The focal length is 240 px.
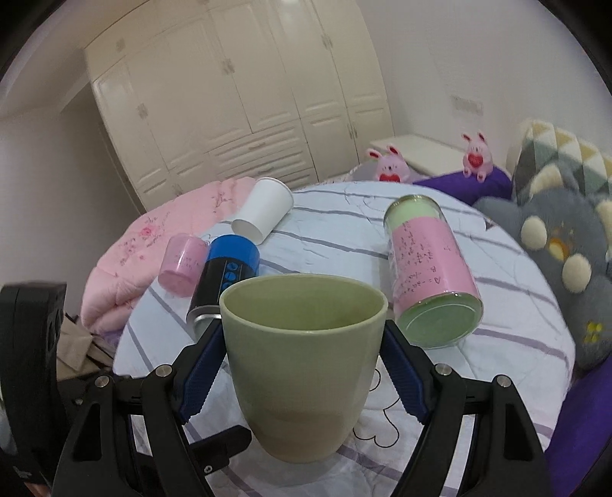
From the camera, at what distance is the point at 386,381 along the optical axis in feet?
0.489

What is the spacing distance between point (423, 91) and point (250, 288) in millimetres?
1713

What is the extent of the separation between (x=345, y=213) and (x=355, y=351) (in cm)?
28.4

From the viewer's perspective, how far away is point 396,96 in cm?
141.9

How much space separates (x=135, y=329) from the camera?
0.268 meters

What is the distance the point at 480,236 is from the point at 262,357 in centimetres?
27.9

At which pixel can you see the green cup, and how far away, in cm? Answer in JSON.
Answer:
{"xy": [302, 359], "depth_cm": 7.5}

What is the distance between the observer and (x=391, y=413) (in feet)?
0.423

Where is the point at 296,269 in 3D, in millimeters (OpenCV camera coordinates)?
(-6, 8, 275)

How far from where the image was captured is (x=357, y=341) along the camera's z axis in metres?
0.078

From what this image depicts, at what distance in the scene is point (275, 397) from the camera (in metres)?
0.081

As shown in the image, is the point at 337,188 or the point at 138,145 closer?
the point at 337,188

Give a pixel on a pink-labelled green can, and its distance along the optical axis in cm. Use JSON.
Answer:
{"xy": [428, 272], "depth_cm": 13.9}

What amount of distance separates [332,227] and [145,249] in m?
0.907

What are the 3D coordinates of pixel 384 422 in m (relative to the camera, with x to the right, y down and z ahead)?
(0.056, 0.108, 0.126)

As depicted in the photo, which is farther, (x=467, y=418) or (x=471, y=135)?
(x=471, y=135)

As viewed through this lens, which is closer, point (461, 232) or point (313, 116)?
point (461, 232)

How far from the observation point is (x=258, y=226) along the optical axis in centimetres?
31.2

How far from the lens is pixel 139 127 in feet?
4.516
